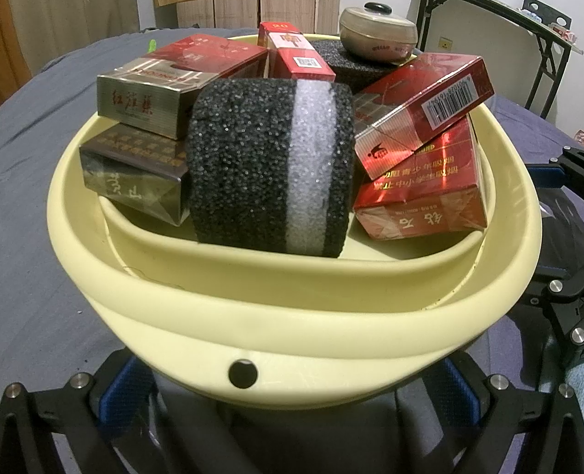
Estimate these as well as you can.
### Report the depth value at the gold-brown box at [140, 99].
4.1 in

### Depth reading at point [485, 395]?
2.4 in

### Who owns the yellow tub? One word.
Unknown

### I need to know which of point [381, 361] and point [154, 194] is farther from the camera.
point [154, 194]

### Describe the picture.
A pale yellow tub holding several small boxes, a dark roll with a light band and a round lidded container sits on a grey fabric surface, with black and blue gripper parts at the photo's edges.

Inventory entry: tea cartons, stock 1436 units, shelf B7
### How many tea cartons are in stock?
1436 units

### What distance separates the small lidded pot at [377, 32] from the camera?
5.2 in

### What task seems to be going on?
A gripper seems to be handling or sorting items in a tub.

